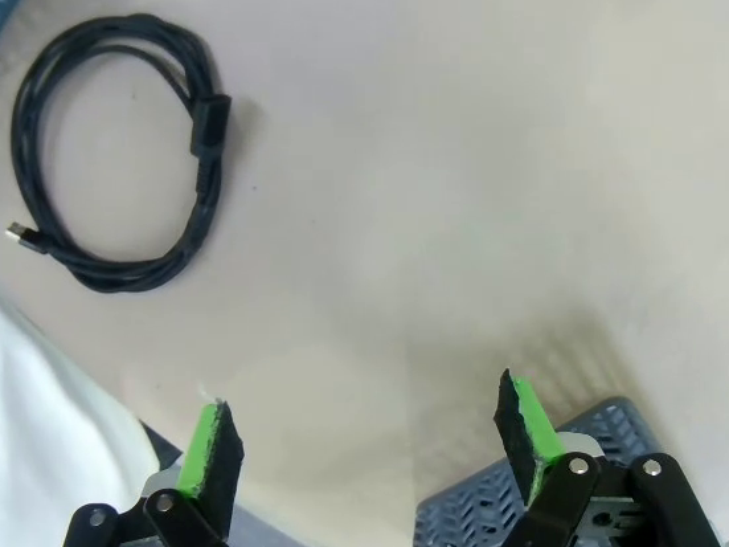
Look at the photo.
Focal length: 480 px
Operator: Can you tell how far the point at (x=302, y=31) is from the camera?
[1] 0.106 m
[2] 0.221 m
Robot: 2
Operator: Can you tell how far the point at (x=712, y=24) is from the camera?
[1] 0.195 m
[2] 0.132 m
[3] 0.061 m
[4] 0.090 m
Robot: 1
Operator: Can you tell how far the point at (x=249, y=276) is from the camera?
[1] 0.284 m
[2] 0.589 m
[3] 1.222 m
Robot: 1
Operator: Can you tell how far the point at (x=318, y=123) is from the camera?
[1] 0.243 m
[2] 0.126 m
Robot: 1
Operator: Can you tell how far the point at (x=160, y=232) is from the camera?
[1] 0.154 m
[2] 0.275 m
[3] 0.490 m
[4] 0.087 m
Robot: 2
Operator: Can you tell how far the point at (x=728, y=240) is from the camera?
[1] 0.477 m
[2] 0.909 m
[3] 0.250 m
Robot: 3
